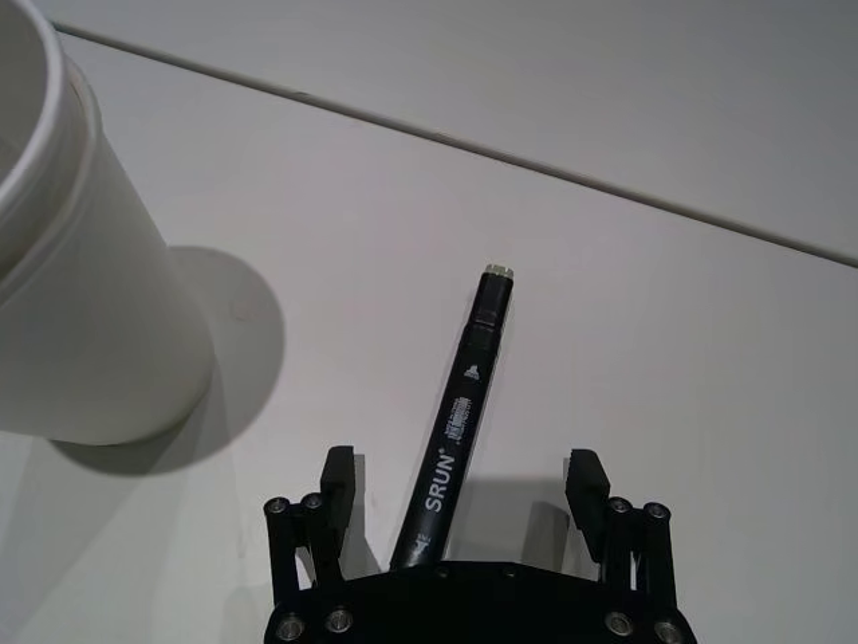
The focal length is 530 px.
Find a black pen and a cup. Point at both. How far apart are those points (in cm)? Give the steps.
Black pen: at (421, 542), depth ≈ 16.9 cm
Cup: at (105, 342), depth ≈ 12.9 cm
Difference across the image ≈ 10.2 cm
Depth difference = 16.9 − 12.9 = 4.0 cm
Distance = √(difference across the image² + depth difference²) = √(10.2² + 4.0²) = 11.0 cm
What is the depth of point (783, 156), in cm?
27.1
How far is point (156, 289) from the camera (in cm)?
14.7
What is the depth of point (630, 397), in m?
0.210
